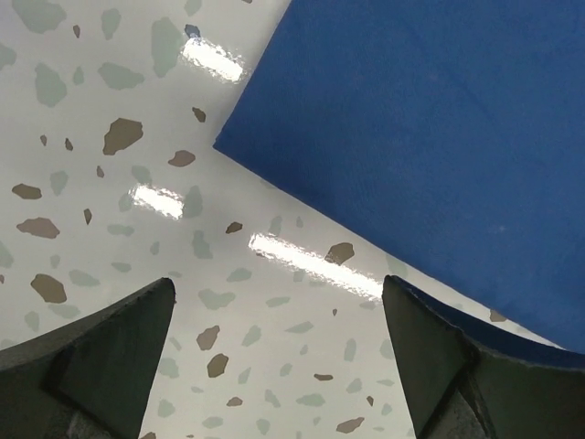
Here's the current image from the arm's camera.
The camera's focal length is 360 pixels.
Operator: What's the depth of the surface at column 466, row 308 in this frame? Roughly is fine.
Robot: 25 centimetres.
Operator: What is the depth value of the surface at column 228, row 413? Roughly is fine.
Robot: 25 centimetres.
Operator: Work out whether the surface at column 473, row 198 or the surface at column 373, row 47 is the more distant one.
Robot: The surface at column 473, row 198.
